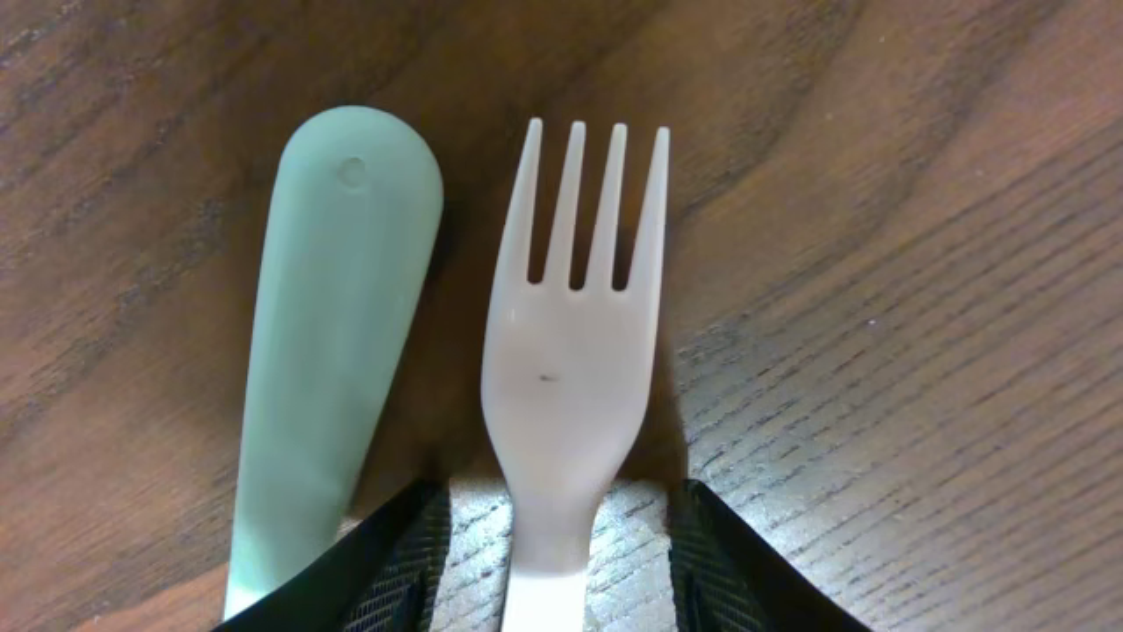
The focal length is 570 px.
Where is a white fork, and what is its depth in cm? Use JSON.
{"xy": [571, 336], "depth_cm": 8.5}
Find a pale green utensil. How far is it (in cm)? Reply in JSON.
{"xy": [357, 190], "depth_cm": 7.7}
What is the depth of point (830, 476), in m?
0.10
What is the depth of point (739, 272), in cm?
8.8
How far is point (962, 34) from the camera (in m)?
0.08
